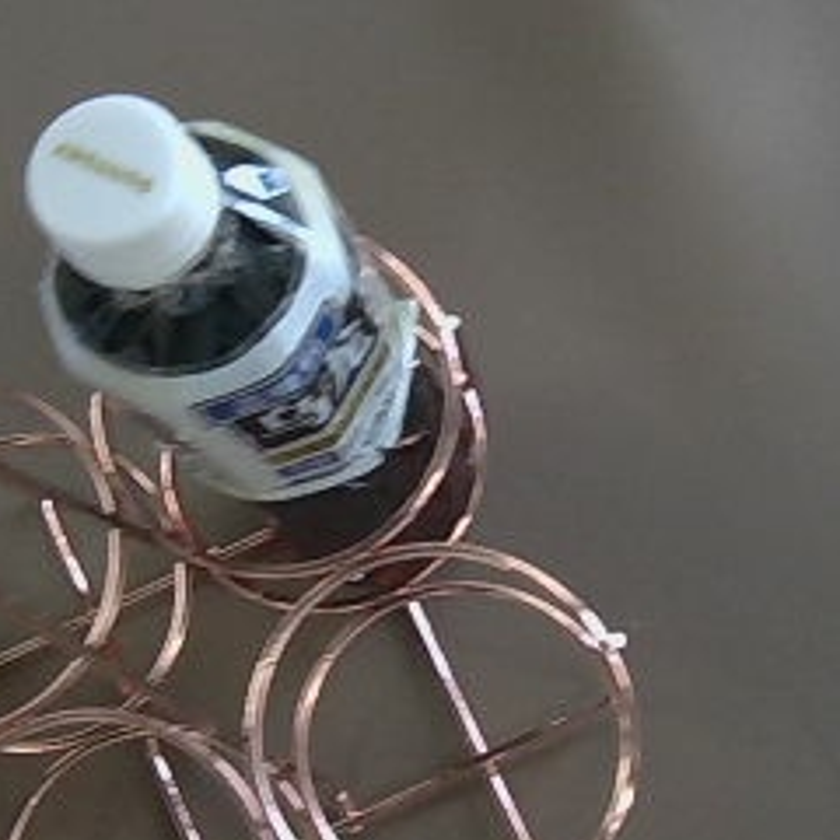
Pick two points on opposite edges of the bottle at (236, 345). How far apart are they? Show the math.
Real size ≈ 5.5 cm
Endpoints: (165, 430), (344, 219)
Apparent size = √((344 − 165)² + (430 − 219)²) = 277 px
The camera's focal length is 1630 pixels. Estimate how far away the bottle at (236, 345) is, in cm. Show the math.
Distance = focal length × real size / apparent size = 1630 × 5.5 / 277 = 32.4 cm
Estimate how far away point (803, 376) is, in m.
0.481
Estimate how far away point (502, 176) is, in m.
0.501
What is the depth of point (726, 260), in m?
0.489
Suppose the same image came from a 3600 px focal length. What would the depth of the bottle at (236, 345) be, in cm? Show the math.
Distance = focal length × real size / apparent size = 3600 × 5.5 / 277 = 71.5 cm
